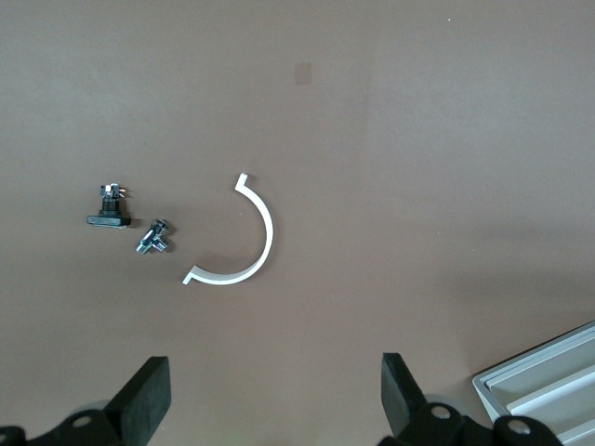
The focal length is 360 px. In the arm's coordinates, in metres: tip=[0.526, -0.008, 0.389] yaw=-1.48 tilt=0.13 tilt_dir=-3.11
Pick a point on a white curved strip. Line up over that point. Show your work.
White curved strip: at (197, 273)
Where the gripper would land: (295, 210)
Gap right in the image ≈ -0.156 m
Gap up in the image ≈ -0.095 m
Image right, in the arm's axes = (cos(yaw), sin(yaw)) = (cos(-1.48), sin(-1.48)) = (0.091, -0.996)
Image up, in the arm's axes = (-sin(yaw), cos(yaw)) = (0.996, 0.091)
Move = gap right * image right + gap up * image up = -0.156 * (0.091, -0.996) + (-0.095) * (0.996, 0.091) = (-0.109, 0.147) m
Target = tip + move = (0.526, -0.008) + (-0.109, 0.147) = (0.417, 0.139) m
Length of the move = sqrt((-0.109)^2 + 0.147^2) = 0.183 m
Lined up already (within 0.02 m)? 0.183 >= 0.02, so no
